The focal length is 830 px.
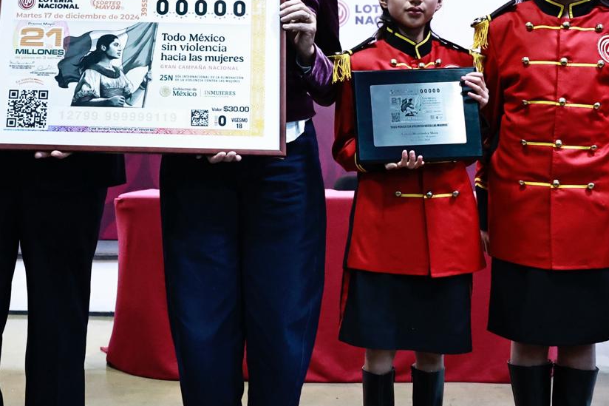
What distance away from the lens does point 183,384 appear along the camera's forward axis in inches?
86.9

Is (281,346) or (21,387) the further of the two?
(21,387)

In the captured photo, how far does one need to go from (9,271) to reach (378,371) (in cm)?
103

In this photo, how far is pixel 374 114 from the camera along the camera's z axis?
218 centimetres

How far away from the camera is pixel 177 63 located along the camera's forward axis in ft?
6.67

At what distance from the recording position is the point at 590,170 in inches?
86.8

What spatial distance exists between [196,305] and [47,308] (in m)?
0.39

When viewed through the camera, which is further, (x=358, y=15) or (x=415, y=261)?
(x=358, y=15)

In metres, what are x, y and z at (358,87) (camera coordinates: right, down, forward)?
(0.14, -0.30, 2.19)

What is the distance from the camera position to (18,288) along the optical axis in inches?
206

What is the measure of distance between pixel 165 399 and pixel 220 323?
137 centimetres

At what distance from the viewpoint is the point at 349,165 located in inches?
91.7

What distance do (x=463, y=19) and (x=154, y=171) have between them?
7.75ft

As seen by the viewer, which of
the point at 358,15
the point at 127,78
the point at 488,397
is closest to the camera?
the point at 127,78

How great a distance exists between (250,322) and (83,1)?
933 millimetres

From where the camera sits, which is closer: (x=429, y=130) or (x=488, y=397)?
(x=429, y=130)

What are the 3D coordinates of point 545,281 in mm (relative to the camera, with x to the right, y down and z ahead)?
(618, 202, 2228)

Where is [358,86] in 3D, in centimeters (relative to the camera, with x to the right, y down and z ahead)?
(14, -31, 219)

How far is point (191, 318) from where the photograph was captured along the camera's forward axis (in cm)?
216

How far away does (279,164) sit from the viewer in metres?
2.16

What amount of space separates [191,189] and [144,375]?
73.4 inches

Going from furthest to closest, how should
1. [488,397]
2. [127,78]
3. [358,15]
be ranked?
[358,15] → [488,397] → [127,78]

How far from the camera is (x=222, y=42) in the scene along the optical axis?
2.05 m
